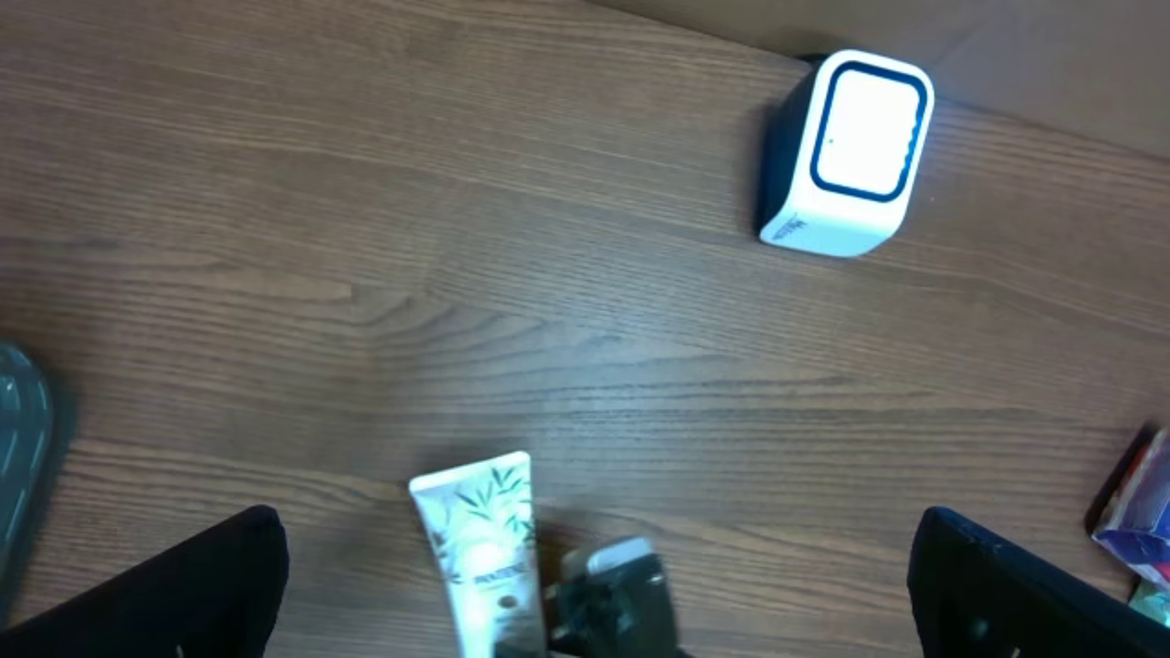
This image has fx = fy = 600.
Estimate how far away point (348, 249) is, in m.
0.400
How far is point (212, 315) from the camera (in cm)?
37.8
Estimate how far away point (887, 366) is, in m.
0.466
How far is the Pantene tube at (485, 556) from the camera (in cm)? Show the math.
True span ≈ 5.7 cm
Edge pixels: (438, 560), (534, 552)
Span in the image = √((534 - 438)² + (560 - 552)²) = 96 px
Depth = focal length × true span / span in the image = 600 × 5.7 / 96 = 35.6 cm
